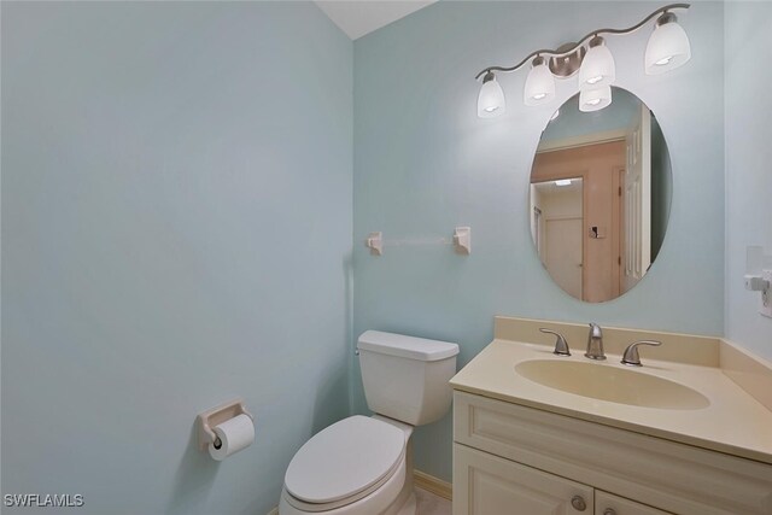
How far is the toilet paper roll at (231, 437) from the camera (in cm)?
106.1
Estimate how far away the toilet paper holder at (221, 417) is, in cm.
110.7
